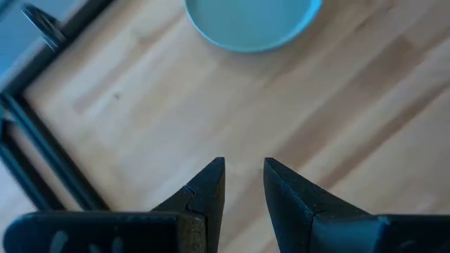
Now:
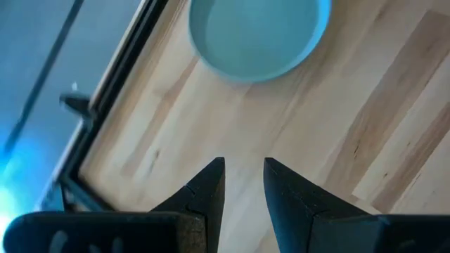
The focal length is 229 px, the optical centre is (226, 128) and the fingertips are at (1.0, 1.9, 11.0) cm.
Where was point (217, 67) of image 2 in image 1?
[200, 28]
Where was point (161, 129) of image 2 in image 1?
[127, 73]
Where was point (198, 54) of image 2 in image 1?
[185, 10]
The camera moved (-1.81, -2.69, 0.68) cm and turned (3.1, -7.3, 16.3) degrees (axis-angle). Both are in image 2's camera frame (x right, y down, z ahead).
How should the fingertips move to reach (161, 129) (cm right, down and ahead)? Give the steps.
Same point in image 1: (127, 73)
Lens distortion: small
Without the rotation = (127, 73) rotated by (-3.1, 7.3, -16.3) degrees = (151, 112)
Shift in y = 112 − 129 = -17 px
Pixels from centre = 112 − 128 = -16 px
Depth = (focal length × move down − pixels from centre × move ahead) / shift = (229 × (-2.69) − (-16) × 0.68) / (-17) = (-616.01 − (-10.88)) / (-17) = -605.13 / (-17) = 35.6 cm
Right of the camera = (x − centre x) × depth / focal length = (161 − 226) × 35.6 / 229 = -10.1 cm
Down from the camera = (y − centre y) × depth / focal length = (129 − 128) × 35.6 / 229 = 0.2 cm
Offset = (right, down, depth) − fingertips = (-10.1, 0.2, 35.6) − (1.0, 1.9, 11.0) = (-11.1, -1.7, 24.6) cm
Between the fingers? no
